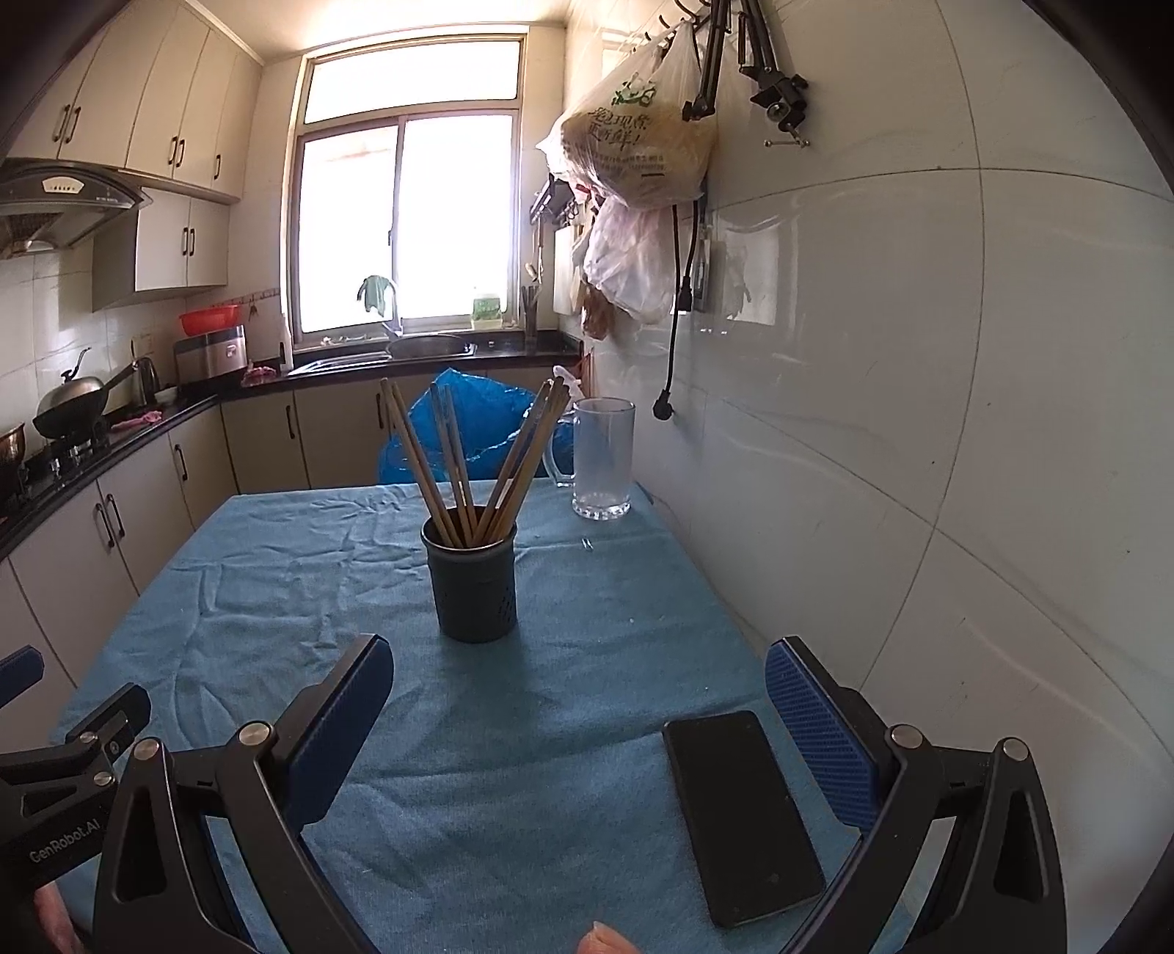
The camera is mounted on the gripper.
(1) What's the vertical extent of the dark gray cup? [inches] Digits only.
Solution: 4
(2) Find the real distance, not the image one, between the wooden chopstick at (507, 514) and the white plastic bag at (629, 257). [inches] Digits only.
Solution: 24
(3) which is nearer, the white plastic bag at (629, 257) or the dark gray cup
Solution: dark gray cup
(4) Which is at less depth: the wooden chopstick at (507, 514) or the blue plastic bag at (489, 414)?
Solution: wooden chopstick
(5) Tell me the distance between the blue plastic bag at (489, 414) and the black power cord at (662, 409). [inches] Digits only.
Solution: 15
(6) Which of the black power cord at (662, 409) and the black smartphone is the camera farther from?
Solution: black power cord
